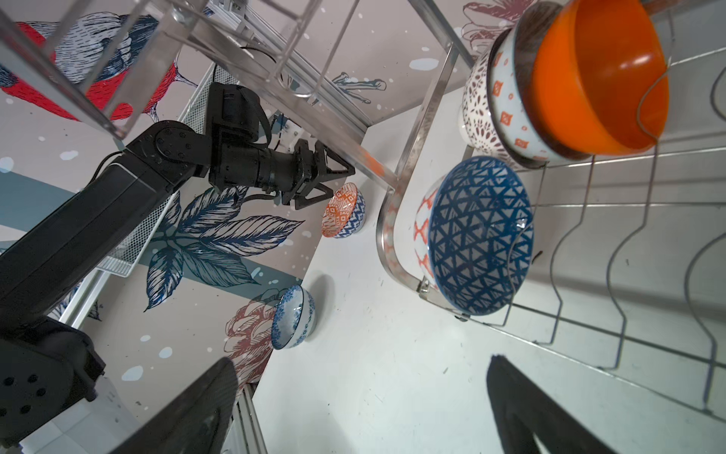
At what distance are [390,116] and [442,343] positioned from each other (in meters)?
0.565

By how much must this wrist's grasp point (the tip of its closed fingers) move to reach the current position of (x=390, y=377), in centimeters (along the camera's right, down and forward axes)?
(3.8, 13.7, 23.6)

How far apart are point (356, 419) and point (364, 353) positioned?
7.5cm

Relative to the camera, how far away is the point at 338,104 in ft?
2.326

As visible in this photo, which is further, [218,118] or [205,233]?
[205,233]

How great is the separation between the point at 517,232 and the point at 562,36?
137mm

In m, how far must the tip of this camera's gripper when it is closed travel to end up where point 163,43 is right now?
0.173

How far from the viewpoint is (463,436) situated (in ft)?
0.795

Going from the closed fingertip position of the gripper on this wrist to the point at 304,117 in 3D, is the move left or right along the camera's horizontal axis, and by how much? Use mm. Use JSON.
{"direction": "left", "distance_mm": 40}

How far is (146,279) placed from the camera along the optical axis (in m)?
0.527

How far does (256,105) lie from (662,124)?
0.422 metres

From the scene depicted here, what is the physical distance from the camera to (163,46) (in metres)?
0.130

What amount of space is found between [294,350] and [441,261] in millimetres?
426

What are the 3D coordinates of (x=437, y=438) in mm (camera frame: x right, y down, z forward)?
(77, 205, 259)

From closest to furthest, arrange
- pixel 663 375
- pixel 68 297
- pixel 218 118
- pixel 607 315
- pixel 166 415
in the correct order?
pixel 166 415, pixel 663 375, pixel 607 315, pixel 218 118, pixel 68 297

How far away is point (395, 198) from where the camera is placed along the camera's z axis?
0.226 m

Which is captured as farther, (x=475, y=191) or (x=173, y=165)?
(x=173, y=165)

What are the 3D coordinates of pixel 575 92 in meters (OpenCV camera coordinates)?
(0.131, -0.075, 0.156)

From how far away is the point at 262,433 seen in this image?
49.8 cm

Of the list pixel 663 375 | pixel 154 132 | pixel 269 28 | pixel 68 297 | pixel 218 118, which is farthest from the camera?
pixel 269 28

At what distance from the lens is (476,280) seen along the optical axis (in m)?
0.233

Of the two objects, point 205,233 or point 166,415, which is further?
point 205,233

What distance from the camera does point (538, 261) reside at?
0.832 feet

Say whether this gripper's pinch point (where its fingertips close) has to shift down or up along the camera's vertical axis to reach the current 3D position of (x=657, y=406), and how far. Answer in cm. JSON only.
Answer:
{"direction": "down", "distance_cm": 6.2}

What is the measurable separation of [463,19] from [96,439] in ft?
2.230

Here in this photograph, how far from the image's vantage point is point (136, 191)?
276mm

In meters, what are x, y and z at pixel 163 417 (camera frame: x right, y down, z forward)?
(-0.052, 0.047, 0.066)
